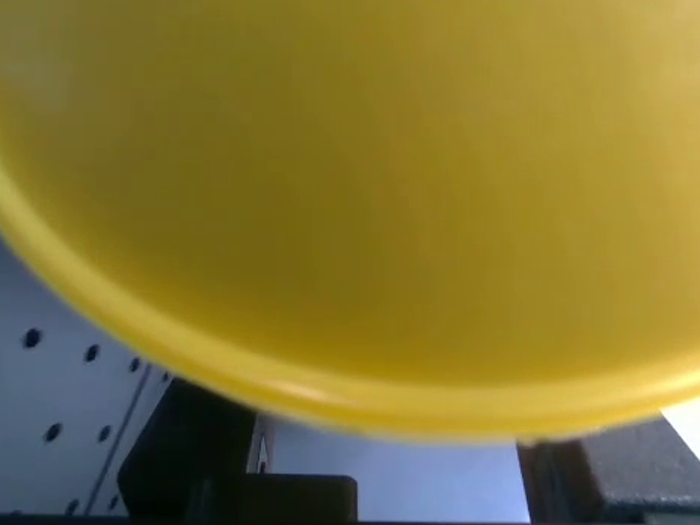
Q1. Which is further into the scene, the spot at pixel x=23, y=373 or the spot at pixel x=103, y=370?
A1. the spot at pixel x=103, y=370

Q2. Depth estimate for the spot at pixel x=39, y=379, please.
A2. ~135 mm

Q3. Is it the spot at pixel x=12, y=435 or the spot at pixel x=121, y=394 that's closer to the camera?
A3. the spot at pixel x=12, y=435

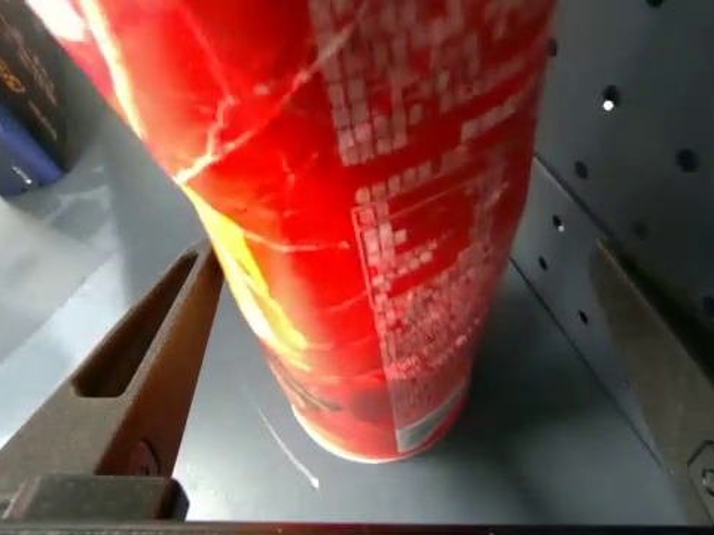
Q4. Which is further into the scene, the spot at pixel x=574, y=281 or the spot at pixel x=258, y=303?
A4. the spot at pixel x=574, y=281

Q5. Depth estimate for the spot at pixel x=564, y=486, please.
A5. ~166 mm

Q6. Is it the spot at pixel x=240, y=347 or the spot at pixel x=624, y=470 that's closer to the camera?
A6. the spot at pixel x=624, y=470

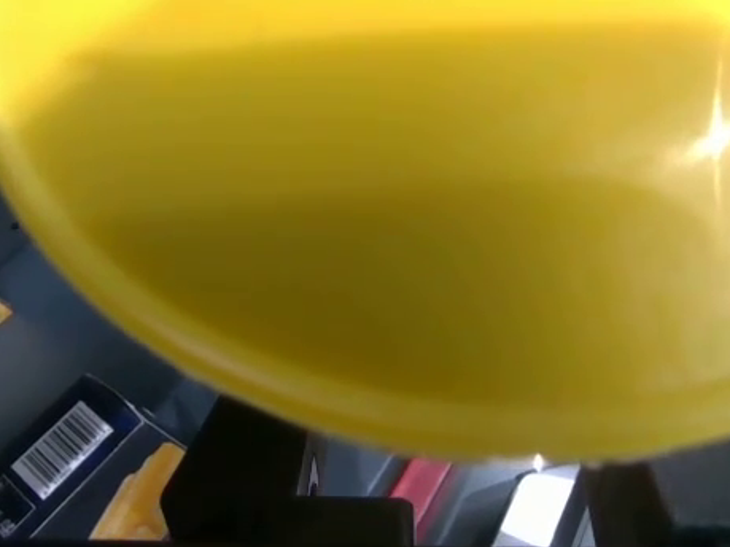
Q7. Which is further into the scene, the spot at pixel x=23, y=506 or the spot at pixel x=53, y=388?
A7. the spot at pixel x=53, y=388

Q8. Depth estimate for the spot at pixel x=3, y=275, please.
A8. ~343 mm

Q9. Is it the spot at pixel x=0, y=301 or the spot at pixel x=3, y=509 that's closer to the camera?
A9. the spot at pixel x=3, y=509

